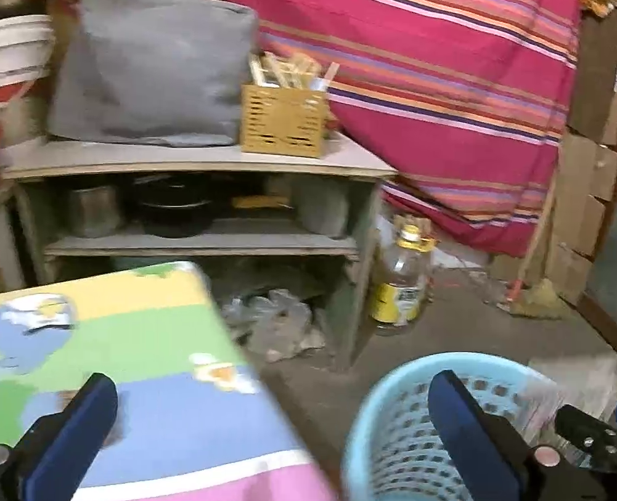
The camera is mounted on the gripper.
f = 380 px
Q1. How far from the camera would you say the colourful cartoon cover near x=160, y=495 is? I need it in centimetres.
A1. 20

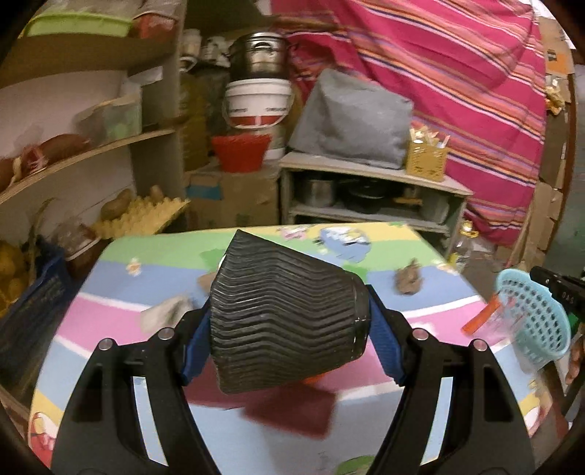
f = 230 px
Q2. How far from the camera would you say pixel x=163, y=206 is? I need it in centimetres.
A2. 70

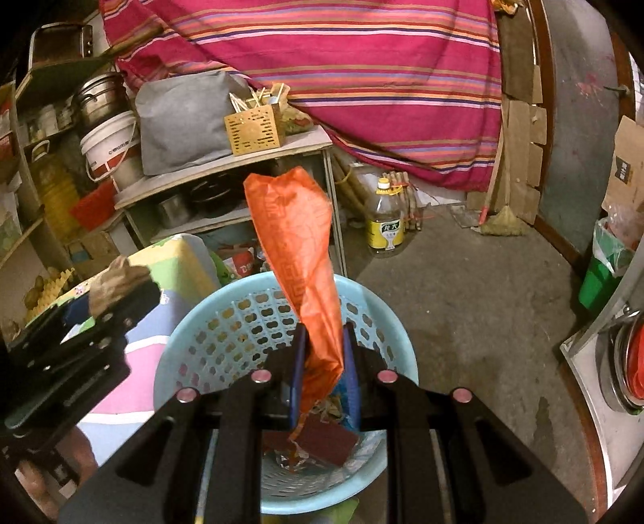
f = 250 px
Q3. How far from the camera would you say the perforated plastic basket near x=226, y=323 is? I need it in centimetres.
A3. 29

